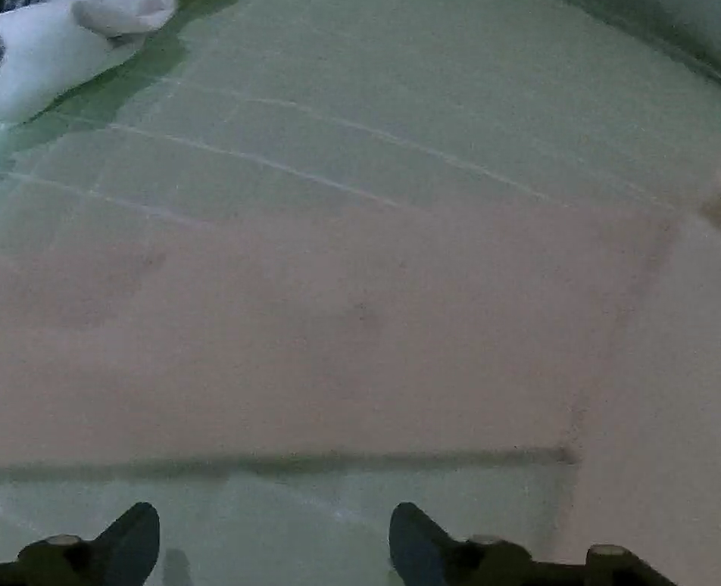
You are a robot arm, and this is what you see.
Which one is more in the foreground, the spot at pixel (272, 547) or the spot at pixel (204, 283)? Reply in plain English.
Looks like the spot at pixel (272, 547).
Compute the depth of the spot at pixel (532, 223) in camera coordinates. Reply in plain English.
Around 27.4 centimetres.
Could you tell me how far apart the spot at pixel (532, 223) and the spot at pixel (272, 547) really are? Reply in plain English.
Roughly 19.5 centimetres in a straight line.
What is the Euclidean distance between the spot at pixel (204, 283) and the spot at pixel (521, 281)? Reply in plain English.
Estimated: 14.0 centimetres.
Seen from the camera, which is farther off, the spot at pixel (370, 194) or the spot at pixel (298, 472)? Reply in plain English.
The spot at pixel (370, 194) is farther.
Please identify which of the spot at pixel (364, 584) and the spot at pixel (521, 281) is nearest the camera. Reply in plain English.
The spot at pixel (364, 584), it seems.
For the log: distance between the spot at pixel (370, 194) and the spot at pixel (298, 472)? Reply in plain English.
It comes to 13.5 centimetres.
